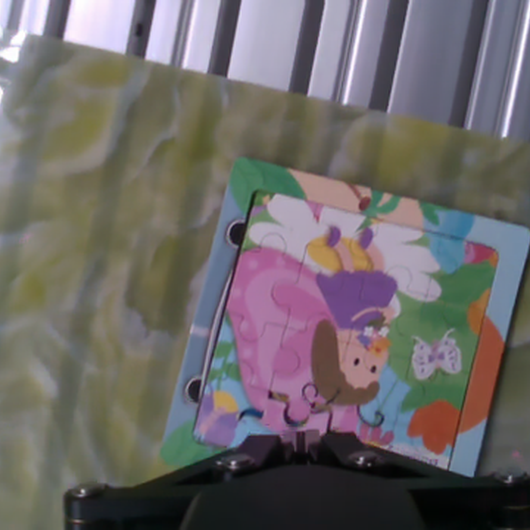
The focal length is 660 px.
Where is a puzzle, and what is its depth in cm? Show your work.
Position in the image: (352, 308)
Edge pixels: (199, 309), (494, 379)
Apparent size = sqrt((494 - 199)^2 + (379 - 309)^2) = 303 px
Physical size ≈ 14.6 cm
Depth = focal length * physical size / apparent size = 660 * 14.6 / 303 = 31.8 cm
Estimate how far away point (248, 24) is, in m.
0.327
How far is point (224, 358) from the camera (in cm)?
31.6
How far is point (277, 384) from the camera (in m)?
0.317
